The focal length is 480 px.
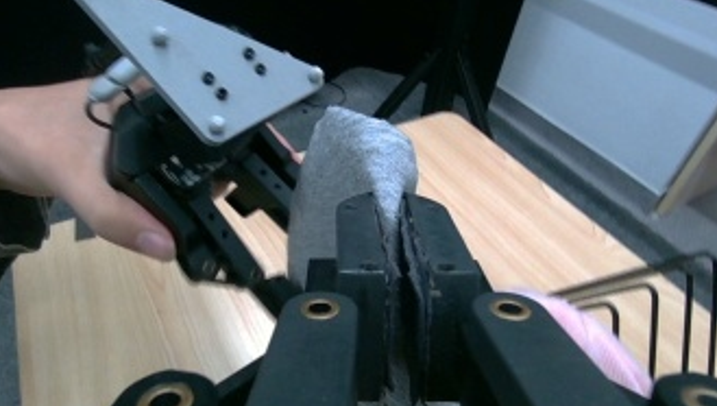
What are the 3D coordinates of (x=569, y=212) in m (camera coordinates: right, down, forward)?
(0.255, 0.012, 0.576)

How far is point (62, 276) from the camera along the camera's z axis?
46.2cm

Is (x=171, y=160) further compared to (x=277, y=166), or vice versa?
(x=277, y=166)

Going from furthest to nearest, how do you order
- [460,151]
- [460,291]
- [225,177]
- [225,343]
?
[460,151]
[225,343]
[225,177]
[460,291]

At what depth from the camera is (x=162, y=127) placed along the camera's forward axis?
202 millimetres

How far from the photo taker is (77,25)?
1227 mm

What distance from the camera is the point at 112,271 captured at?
47.1 cm

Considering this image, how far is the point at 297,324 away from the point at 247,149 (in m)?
0.177

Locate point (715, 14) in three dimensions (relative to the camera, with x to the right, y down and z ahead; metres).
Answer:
(0.869, -0.459, 1.164)

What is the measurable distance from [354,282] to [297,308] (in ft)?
0.040

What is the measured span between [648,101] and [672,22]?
0.718 ft

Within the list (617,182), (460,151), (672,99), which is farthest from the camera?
(617,182)

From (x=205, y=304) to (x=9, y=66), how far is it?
1.165m

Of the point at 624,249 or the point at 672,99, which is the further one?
the point at 672,99

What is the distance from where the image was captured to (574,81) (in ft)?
5.119

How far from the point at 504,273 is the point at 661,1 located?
45.87 inches

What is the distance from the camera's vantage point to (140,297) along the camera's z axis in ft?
1.476

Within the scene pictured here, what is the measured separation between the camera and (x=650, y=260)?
132.5 centimetres

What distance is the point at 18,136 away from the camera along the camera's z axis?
22.2 cm

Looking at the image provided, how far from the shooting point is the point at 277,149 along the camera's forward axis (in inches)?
9.42

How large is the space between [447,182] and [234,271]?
423mm

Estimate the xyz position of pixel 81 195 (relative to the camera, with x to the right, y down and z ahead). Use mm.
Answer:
(-126, -3, 212)
